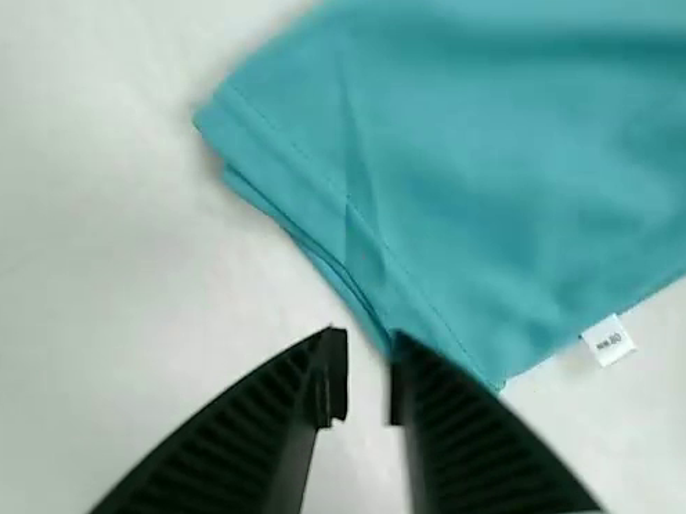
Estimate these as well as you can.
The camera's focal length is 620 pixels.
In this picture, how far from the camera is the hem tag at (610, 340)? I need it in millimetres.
225 millimetres

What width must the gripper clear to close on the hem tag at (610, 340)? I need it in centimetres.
1.4 centimetres

